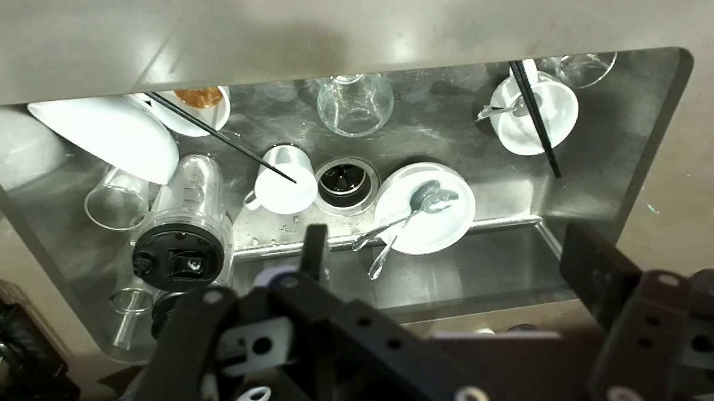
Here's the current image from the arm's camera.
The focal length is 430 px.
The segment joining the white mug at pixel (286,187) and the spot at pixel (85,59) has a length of 0.297 m.
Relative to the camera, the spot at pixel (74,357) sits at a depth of 0.596 m.
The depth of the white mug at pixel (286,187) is 0.617 m.
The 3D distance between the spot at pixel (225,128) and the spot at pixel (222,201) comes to 0.108 m.
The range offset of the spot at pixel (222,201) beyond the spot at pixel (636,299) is 0.499 m.
